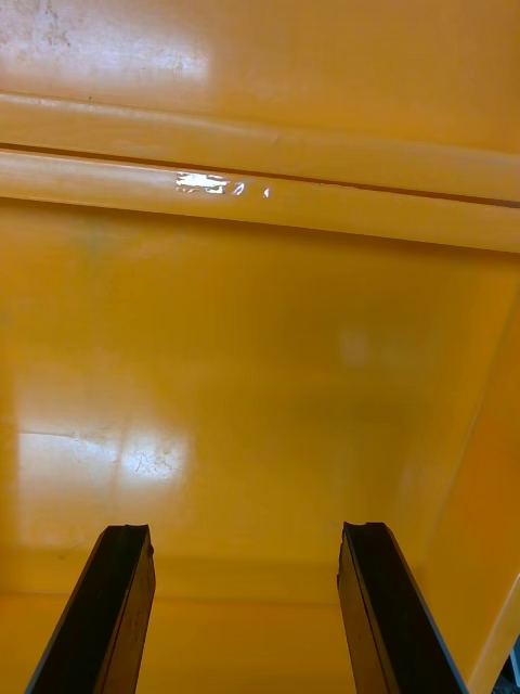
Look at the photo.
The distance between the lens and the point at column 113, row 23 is eighteen centimetres.
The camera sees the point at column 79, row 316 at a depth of twenty-two centimetres.
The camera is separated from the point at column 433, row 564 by twenty-nine centimetres.
